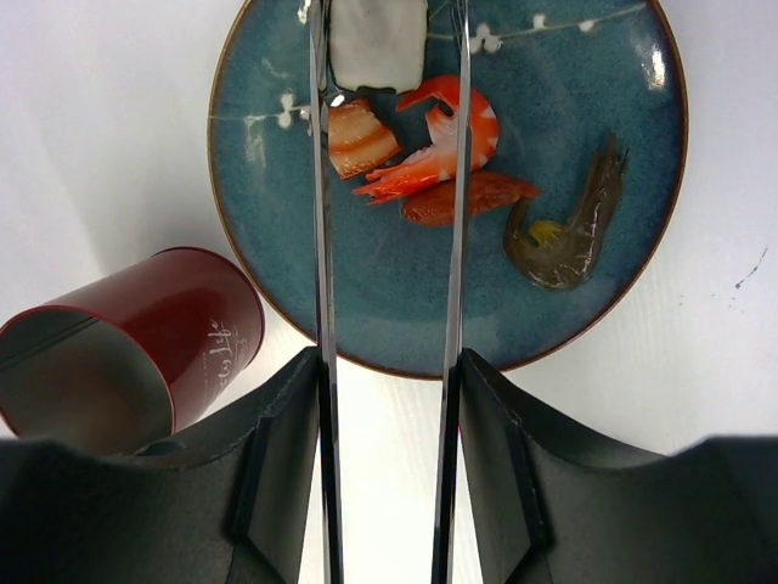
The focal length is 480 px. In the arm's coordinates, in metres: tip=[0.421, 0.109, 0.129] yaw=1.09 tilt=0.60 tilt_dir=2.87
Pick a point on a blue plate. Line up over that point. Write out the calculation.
Blue plate: at (568, 72)
Going straight down, the gripper lands at: (419, 276)
Offset right in the picture ≈ 0.066 m
Offset up in the picture ≈ 0.096 m
Picture right, in the arm's axes = (cos(yaw), sin(yaw)) = (cos(1.09), sin(1.09)) = (0.462, 0.887)
Picture up, in the arm's axes = (-sin(yaw), cos(yaw)) = (-0.887, 0.462)
Move = offset right × picture right + offset up × picture up = 0.066 × (0.462, 0.887) + 0.096 × (-0.887, 0.462) = (-0.055, 0.103) m
New position = tip + move = (0.421, 0.109) + (-0.055, 0.103) = (0.366, 0.212) m
Distance to move = √((-0.055)² + 0.103²) = 0.117 m
Lined up before the move (within 0.02 m)? 0.117 ≥ 0.02, so no
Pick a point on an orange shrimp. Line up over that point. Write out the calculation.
Orange shrimp: at (430, 164)
Going straight down, the gripper lands at: (419, 276)
Offset right in the picture ≈ 0.005 m
Offset up in the picture ≈ 0.057 m
Picture right, in the arm's axes = (cos(yaw), sin(yaw)) = (cos(1.09), sin(1.09)) = (0.462, 0.887)
Picture up, in the arm's axes = (-sin(yaw), cos(yaw)) = (-0.887, 0.462)
Move = offset right × picture right + offset up × picture up = 0.005 × (0.462, 0.887) + 0.057 × (-0.887, 0.462) = (-0.048, 0.031) m
New position = tip + move = (0.421, 0.109) + (-0.048, 0.031) = (0.373, 0.140) m
Distance to move = √((-0.048)² + 0.031²) = 0.057 m
Lined up before the move (within 0.02 m)? 0.057 ≥ 0.02, so no
